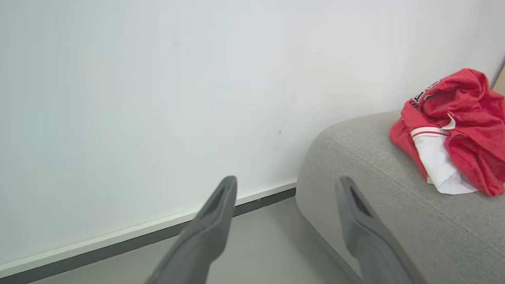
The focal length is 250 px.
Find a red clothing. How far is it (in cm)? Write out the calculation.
Position in the image: (482, 143)
Opposite edges: (424, 91), (503, 183)
Apparent span = √((503 - 424)² + (183 - 91)²) = 121 px
Physical span ≈ 19.3 cm
Distance from the camera = focal length × physical span / apparent span = 250 × 19.3 / 121 = 39.9 cm
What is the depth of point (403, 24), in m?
0.69
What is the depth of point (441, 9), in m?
0.73
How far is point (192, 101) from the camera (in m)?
0.49
